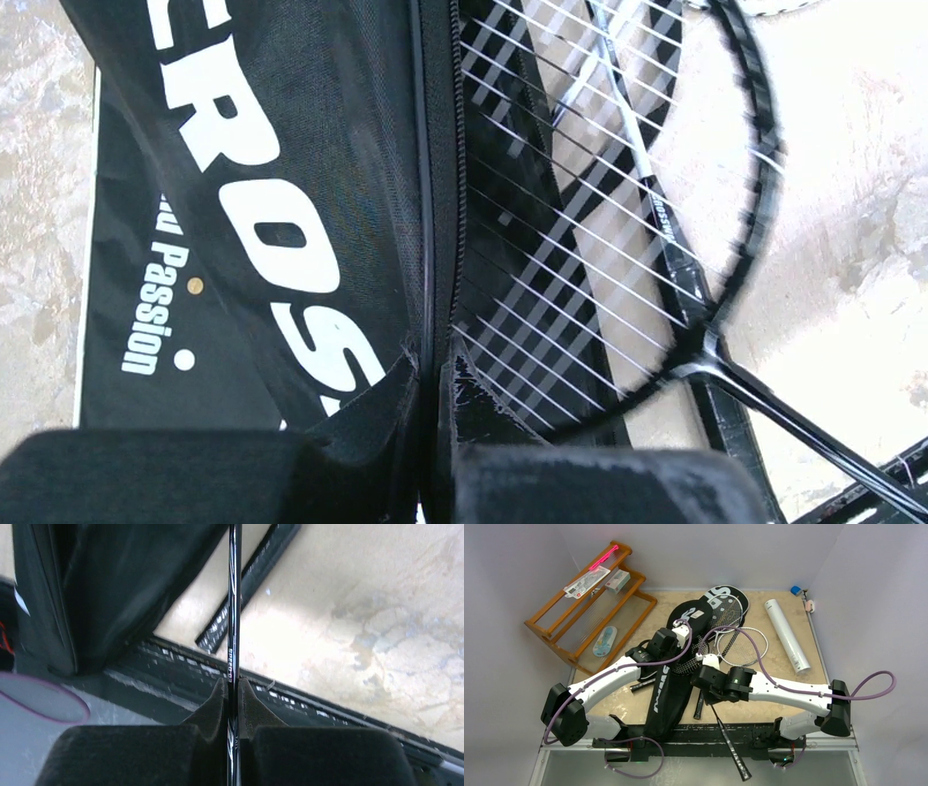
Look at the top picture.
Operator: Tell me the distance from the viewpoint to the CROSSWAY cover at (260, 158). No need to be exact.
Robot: From where the picture was taken, the CROSSWAY cover at (260, 158) is about 198 millimetres away.
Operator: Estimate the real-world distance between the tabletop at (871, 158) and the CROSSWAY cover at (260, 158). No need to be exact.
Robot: The distance of the tabletop at (871, 158) from the CROSSWAY cover at (260, 158) is about 315 millimetres.
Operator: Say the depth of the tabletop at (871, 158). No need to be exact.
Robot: The z-distance from the camera to the tabletop at (871, 158) is 270 millimetres.
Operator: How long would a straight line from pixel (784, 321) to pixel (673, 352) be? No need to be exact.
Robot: The vector from pixel (784, 321) to pixel (673, 352) has a length of 68 millimetres.
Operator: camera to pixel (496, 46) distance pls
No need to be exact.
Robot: The depth of pixel (496, 46) is 255 millimetres.
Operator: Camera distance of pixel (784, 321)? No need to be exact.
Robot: Seen from the camera, pixel (784, 321) lies at a depth of 275 millimetres.
